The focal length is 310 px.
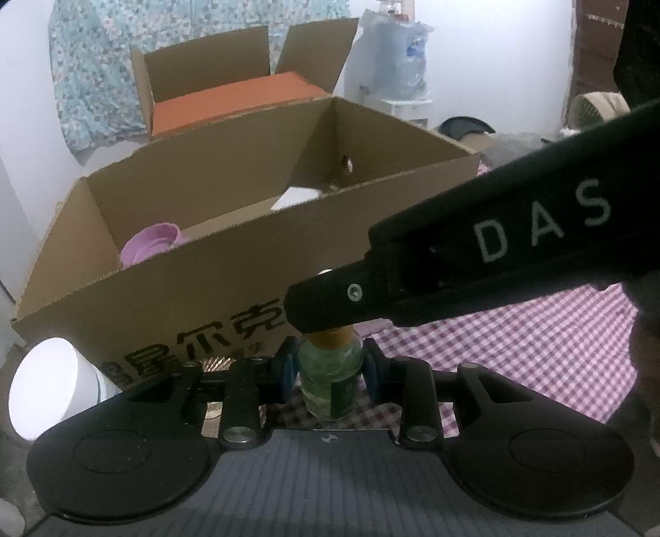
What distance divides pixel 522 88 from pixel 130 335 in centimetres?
267.4

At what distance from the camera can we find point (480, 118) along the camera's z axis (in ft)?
5.889

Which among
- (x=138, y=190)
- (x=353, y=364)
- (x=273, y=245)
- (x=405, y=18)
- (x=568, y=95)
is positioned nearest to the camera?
(x=353, y=364)

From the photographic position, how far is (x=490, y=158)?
63.66 inches

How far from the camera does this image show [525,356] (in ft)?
0.639

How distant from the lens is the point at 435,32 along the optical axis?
1290 millimetres

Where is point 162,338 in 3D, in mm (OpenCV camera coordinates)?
(-95, 37, 154)

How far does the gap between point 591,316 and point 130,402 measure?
0.330 m

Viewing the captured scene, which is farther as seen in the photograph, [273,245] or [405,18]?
[405,18]

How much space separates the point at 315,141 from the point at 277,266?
0.241 m

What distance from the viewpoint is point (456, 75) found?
1517 millimetres

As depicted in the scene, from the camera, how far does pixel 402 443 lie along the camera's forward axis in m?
0.061

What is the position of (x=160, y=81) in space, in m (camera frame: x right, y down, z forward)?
(-0.542, -0.604, 0.729)

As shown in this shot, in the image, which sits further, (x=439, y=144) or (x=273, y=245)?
(x=439, y=144)

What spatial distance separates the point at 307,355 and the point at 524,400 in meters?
0.085

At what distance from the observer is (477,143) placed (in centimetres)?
157.8

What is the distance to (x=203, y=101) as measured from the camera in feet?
2.016

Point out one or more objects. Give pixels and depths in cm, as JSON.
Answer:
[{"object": "checked cloth", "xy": [516, 364], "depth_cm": 19.1}, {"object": "cardboard box", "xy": [198, 289], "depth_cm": 14.7}]
